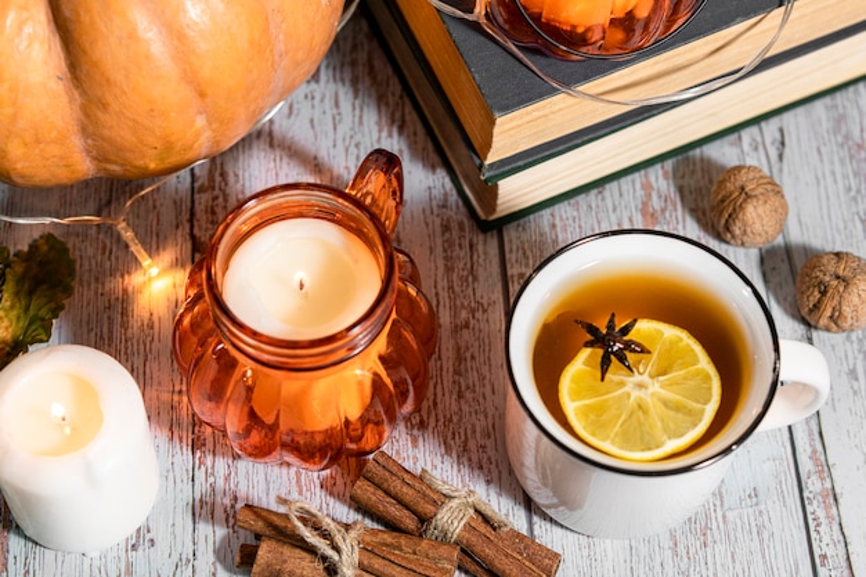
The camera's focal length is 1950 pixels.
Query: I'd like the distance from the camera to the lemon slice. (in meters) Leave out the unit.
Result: 0.667
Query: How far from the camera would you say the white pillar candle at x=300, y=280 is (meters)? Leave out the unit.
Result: 0.678
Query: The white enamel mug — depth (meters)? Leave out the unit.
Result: 0.634
